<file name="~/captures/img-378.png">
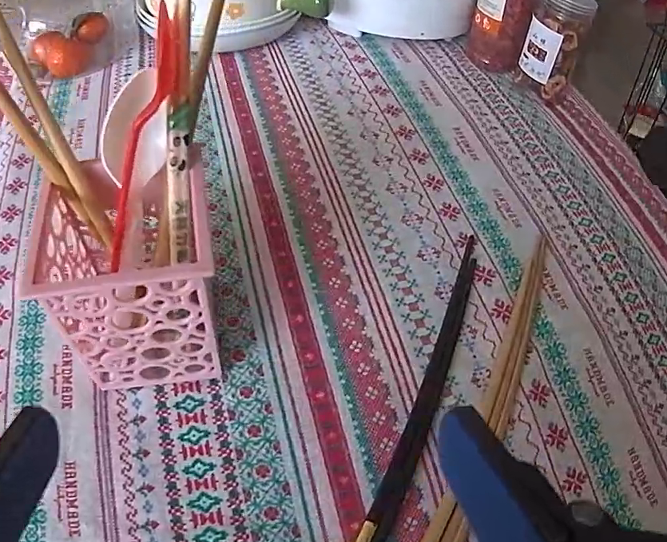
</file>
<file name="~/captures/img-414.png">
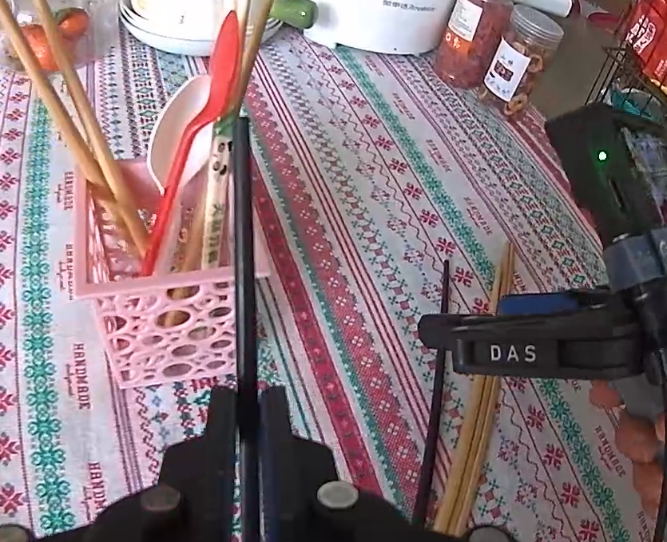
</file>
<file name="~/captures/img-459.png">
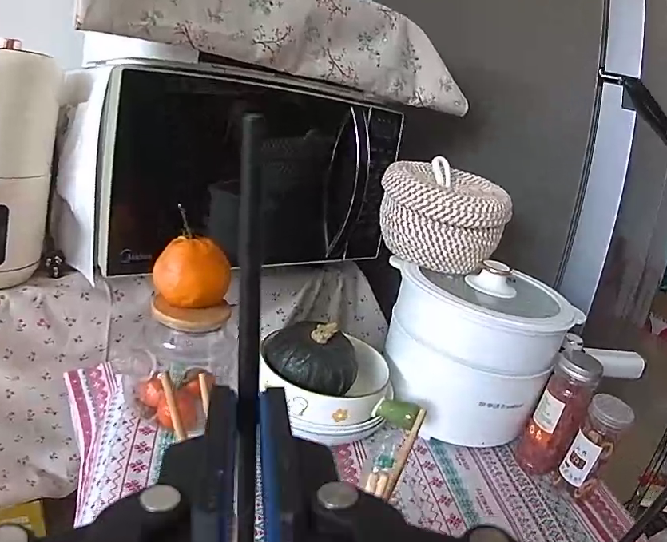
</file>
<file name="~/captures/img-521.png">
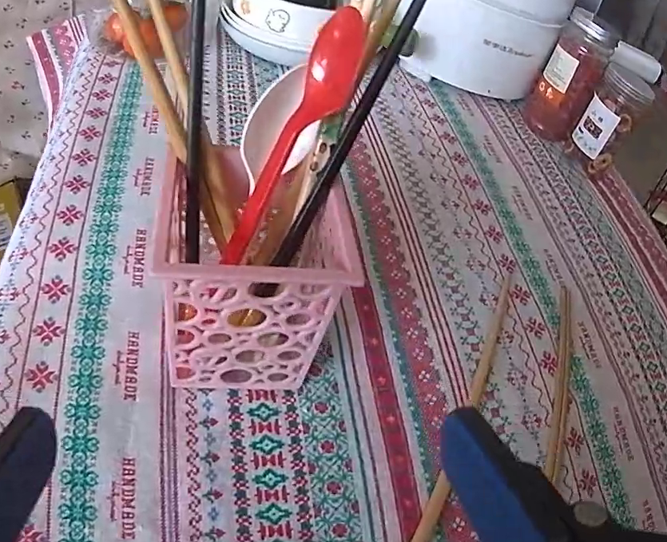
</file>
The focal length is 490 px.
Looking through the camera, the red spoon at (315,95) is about 178 millimetres away.
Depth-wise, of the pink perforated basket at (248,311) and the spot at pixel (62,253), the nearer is the pink perforated basket at (248,311).
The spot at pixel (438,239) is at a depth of 353 millimetres.
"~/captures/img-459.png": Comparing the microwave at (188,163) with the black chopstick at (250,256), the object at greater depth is the microwave.
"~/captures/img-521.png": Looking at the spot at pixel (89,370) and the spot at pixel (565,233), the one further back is the spot at pixel (565,233).
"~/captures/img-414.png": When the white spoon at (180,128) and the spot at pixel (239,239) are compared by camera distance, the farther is the white spoon at (180,128).
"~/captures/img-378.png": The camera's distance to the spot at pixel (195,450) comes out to 226 millimetres.
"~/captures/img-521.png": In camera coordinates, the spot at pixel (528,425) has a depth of 274 millimetres.
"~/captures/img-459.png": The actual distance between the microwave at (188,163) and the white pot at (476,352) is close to 384 millimetres.
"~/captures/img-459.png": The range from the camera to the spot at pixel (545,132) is 741 millimetres.
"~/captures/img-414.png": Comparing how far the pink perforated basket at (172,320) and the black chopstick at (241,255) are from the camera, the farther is the pink perforated basket.
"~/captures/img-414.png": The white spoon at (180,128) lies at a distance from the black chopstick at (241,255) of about 85 millimetres.
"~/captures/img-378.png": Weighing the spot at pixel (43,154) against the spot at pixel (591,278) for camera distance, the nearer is the spot at pixel (43,154).
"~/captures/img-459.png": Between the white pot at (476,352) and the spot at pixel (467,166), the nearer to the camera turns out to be the white pot at (476,352).
